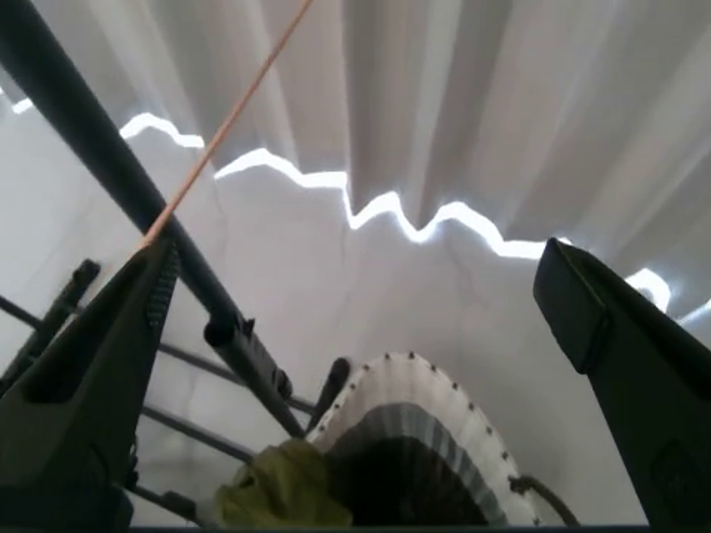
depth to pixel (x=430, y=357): 111.0 cm
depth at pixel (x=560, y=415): 105.9 cm
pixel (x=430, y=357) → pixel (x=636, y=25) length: 72.7 cm
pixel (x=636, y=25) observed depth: 65.7 cm
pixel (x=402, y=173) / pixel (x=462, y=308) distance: 34.9 cm
